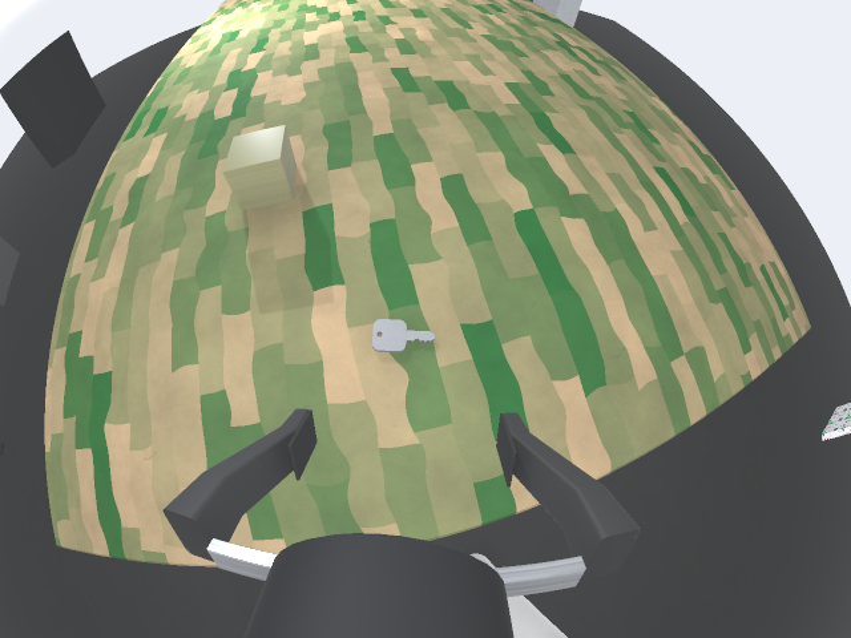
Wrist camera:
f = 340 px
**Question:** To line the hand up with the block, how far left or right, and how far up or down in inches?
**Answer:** left by 5.0, up by 5.9

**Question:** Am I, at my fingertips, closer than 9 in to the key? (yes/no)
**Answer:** yes

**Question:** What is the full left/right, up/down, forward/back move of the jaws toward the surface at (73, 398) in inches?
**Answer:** left by 12.7, down by 1.1, forward by 0.8

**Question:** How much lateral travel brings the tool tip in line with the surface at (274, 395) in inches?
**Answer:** left by 3.8

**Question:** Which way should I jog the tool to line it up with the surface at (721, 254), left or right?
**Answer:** right

